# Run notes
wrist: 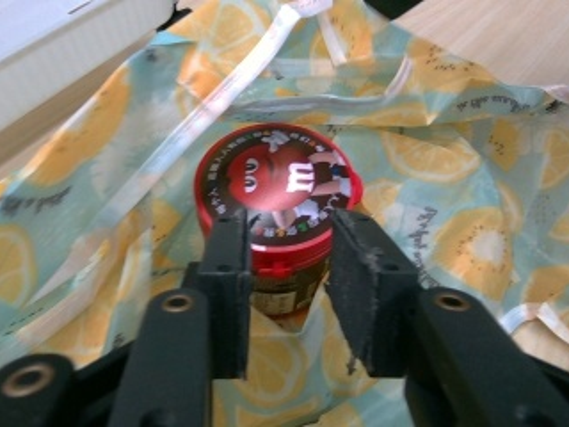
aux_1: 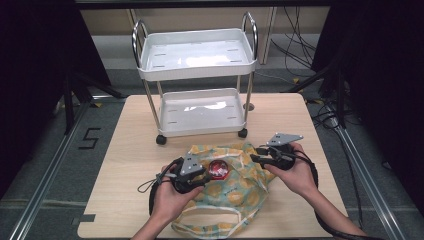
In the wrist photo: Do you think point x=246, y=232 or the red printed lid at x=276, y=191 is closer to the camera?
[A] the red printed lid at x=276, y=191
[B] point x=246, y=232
B

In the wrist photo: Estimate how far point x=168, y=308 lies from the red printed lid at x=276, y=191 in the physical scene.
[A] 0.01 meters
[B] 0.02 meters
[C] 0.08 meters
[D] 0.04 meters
C

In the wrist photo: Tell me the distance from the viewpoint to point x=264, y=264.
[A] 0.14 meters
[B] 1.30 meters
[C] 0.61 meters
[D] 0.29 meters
A

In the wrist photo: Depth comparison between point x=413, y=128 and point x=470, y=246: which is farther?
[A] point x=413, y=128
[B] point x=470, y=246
A

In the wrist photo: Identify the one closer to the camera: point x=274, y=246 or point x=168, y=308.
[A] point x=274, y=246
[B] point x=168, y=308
B

